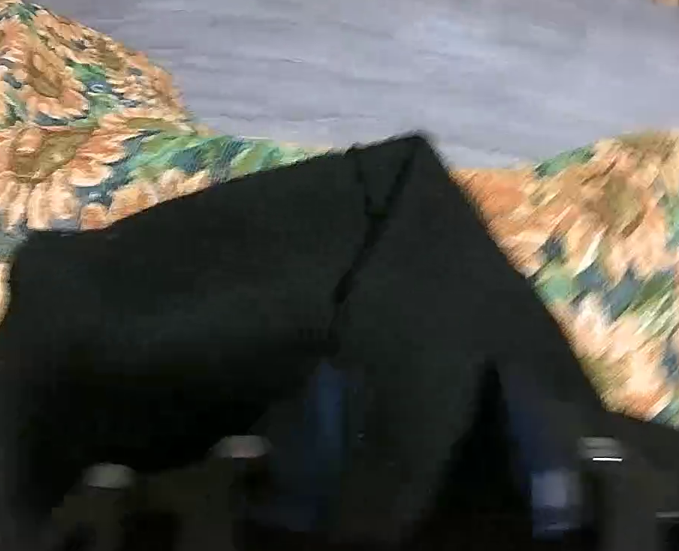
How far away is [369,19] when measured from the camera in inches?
40.07

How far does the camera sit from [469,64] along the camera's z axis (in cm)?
97.5

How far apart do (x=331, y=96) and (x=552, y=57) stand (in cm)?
58.6

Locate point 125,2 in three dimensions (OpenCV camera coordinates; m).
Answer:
(-0.646, -0.747, 1.053)

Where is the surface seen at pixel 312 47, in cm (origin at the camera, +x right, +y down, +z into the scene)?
(-7.6, -52.6, 98.6)

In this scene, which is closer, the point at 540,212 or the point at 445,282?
the point at 445,282

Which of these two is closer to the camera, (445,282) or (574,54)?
(445,282)

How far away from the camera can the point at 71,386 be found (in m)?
0.13

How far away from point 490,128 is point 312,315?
92.5 centimetres

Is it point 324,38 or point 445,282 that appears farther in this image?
point 324,38

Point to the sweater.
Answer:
[261,284]

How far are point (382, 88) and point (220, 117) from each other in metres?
0.36

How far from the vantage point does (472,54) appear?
98.8cm

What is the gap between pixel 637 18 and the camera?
1.08 metres

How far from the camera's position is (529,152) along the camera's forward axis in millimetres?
907

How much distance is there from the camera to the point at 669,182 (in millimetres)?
182

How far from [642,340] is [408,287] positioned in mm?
104

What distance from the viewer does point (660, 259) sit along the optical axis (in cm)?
16.4
